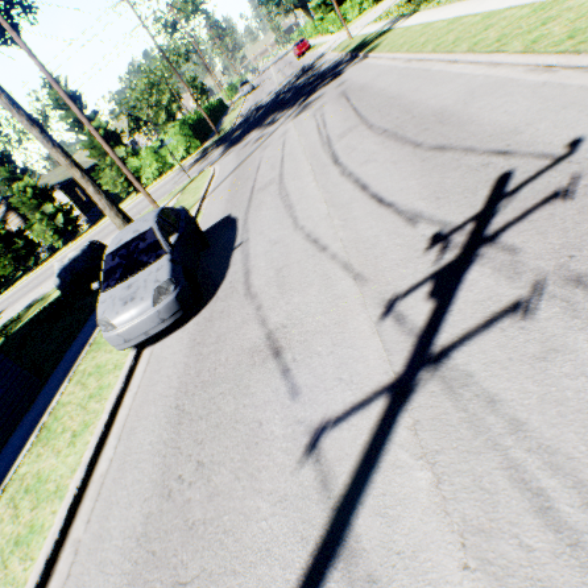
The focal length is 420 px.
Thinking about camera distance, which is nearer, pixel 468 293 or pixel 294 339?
pixel 468 293

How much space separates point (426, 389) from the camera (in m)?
3.65

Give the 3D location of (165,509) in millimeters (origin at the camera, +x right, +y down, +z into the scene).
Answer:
(-1355, 2263, 4282)

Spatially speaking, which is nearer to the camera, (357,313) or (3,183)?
(357,313)

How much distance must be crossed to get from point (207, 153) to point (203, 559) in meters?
29.1

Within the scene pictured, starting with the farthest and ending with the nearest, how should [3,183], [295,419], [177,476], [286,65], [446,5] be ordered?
[286,65], [3,183], [446,5], [177,476], [295,419]

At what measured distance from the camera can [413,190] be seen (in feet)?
22.3

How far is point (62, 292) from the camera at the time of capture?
18.9 meters

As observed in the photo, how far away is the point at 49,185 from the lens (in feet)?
131

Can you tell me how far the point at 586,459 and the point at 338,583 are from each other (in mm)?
1756

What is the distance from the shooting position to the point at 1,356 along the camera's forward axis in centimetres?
1262

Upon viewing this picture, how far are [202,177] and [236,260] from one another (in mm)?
13641

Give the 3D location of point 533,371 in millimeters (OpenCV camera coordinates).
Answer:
(1787, 585, 3241)

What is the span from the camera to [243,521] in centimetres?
362

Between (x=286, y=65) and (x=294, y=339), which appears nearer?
(x=294, y=339)

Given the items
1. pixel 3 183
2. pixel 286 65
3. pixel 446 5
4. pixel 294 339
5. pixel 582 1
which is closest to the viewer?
pixel 294 339

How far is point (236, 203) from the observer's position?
513 inches

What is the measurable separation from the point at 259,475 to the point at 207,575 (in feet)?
2.98

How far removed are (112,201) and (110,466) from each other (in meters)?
16.1

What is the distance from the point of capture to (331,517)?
3.20 metres

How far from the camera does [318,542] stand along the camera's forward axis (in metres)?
3.10

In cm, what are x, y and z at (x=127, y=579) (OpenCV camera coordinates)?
(-159, 271, 383)

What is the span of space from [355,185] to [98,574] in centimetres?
732
